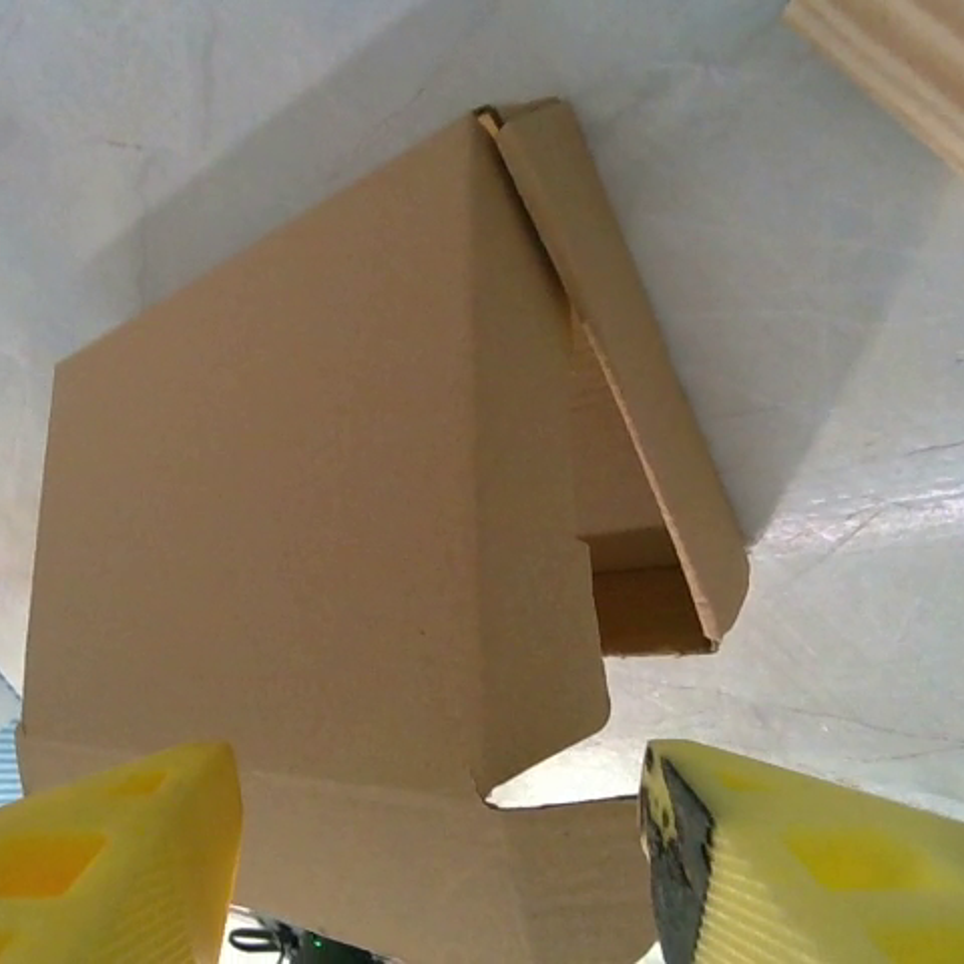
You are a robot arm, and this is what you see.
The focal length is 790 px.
- Which way, right or left, should the ribbed wooden block seen at (944, 81) be pushed, as seen from the camera, to bring it to the middle of the picture?
- Left
- If the image were mistakenly rotated 180 degrees, which side of centre would the box seen at (292, 521) land on, left or right?
- Right
